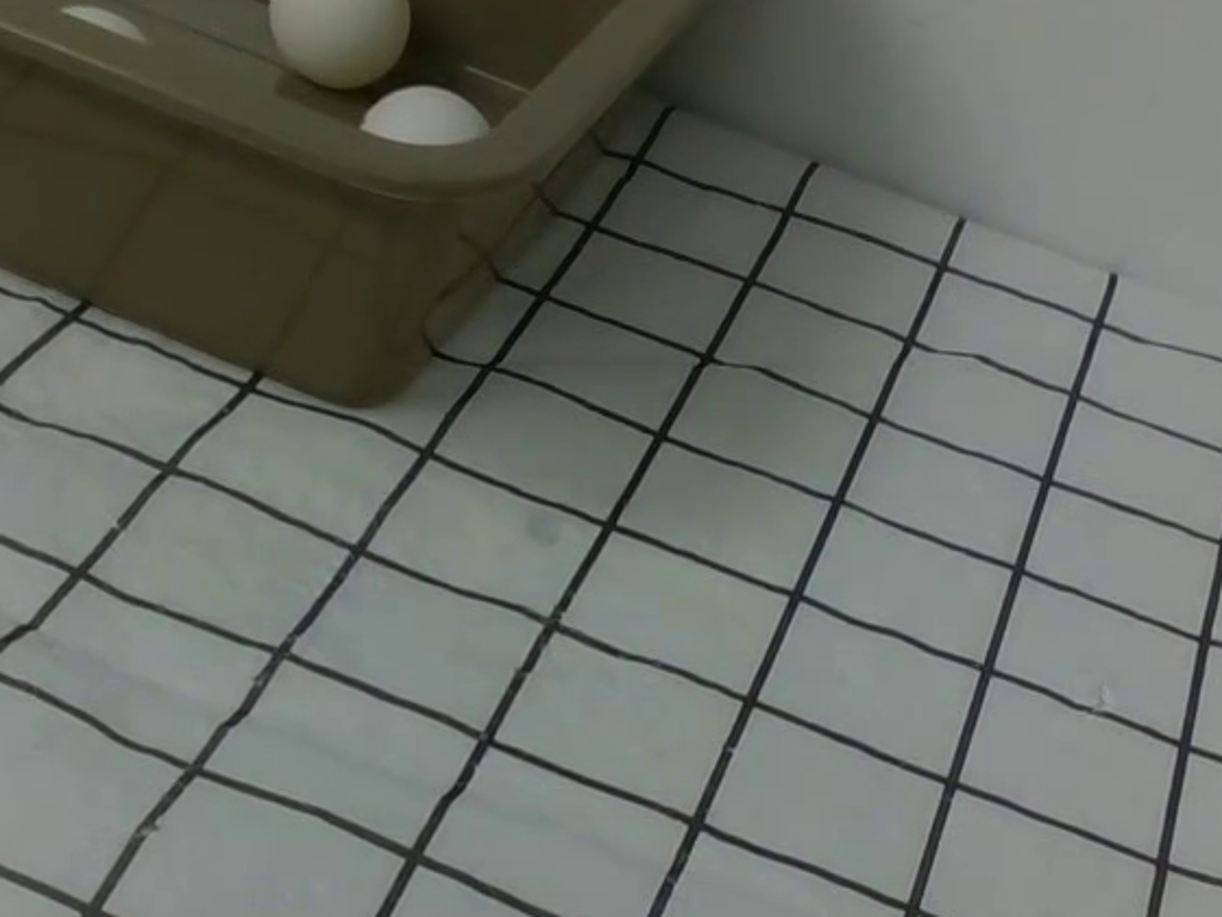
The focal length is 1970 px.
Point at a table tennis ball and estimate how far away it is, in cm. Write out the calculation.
Location: (338, 14)
Opposite edges: (269, 14), (408, 14)
Apparent span = 408 - 269 = 139 px
Real span: about 4.0 cm
Depth = focal length * real span / apparent span = 1970 * 4.0 / 139 = 56.7 cm
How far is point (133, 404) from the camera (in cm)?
46.8
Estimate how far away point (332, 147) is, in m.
0.401
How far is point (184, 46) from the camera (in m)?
0.581
